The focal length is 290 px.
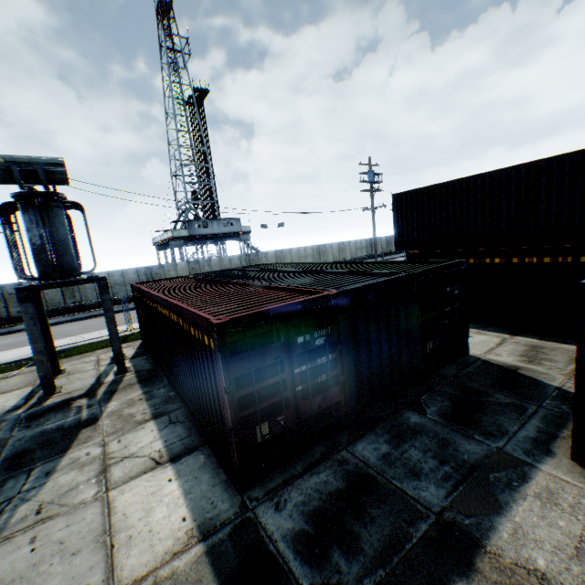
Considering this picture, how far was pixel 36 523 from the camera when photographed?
485 centimetres

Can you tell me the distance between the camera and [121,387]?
977 cm

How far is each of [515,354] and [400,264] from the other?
171 inches

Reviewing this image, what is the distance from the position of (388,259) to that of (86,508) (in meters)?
45.3

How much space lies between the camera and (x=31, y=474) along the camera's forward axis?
6027mm

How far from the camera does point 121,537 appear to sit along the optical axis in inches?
175

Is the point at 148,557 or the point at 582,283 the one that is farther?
the point at 582,283

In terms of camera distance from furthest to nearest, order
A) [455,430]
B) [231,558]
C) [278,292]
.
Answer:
1. [278,292]
2. [455,430]
3. [231,558]

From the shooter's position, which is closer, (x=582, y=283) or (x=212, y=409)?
(x=582, y=283)

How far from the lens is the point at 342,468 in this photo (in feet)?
17.3

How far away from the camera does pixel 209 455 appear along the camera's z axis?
5.99m

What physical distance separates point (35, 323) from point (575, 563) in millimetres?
13323

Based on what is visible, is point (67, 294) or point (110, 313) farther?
point (67, 294)

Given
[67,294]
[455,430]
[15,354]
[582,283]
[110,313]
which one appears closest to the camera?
[582,283]

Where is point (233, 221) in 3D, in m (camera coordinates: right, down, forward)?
(-7.61, -9.14, 37.75)

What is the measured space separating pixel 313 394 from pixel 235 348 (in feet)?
6.58

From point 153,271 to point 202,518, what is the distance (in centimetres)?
2865

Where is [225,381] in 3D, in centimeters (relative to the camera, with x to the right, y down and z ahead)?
(-106, 141, 464)

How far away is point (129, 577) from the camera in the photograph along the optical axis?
152 inches

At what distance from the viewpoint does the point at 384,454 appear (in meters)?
5.48

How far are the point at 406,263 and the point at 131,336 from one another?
47.1ft

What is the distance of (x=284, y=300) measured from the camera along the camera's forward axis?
6.22 meters

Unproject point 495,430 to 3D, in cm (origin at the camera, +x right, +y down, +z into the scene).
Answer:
(403, 272, 579)
